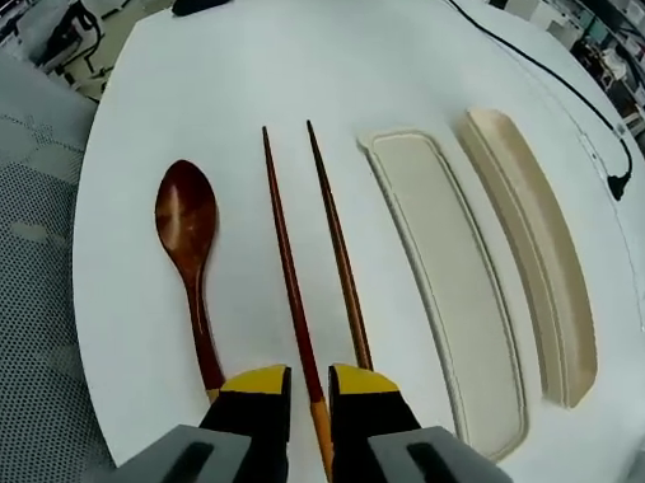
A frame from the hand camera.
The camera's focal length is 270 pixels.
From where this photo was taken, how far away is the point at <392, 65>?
21.3 cm
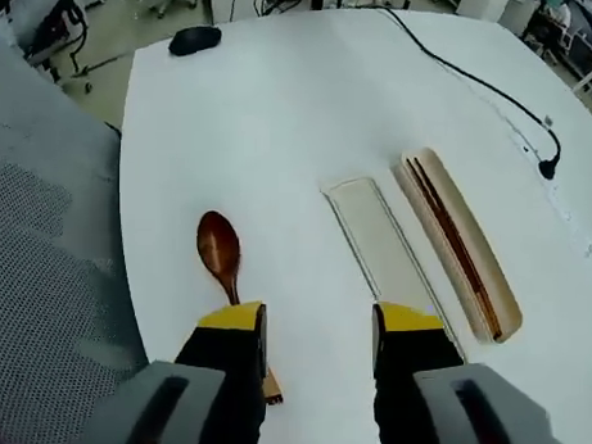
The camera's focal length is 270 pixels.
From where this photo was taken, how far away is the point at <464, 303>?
22.8 cm
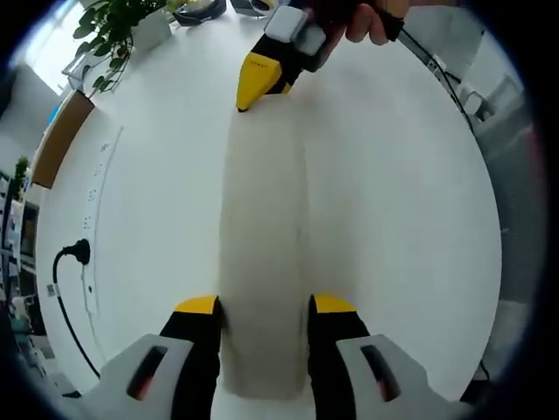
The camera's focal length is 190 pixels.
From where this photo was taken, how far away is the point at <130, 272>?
13.9 cm
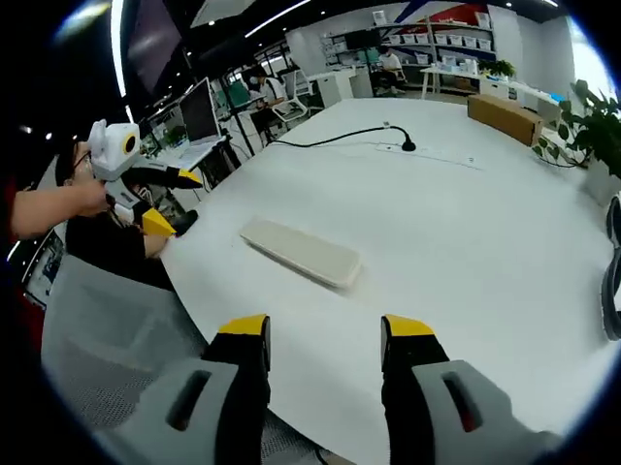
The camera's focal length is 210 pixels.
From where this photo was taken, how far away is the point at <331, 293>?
27.1 cm
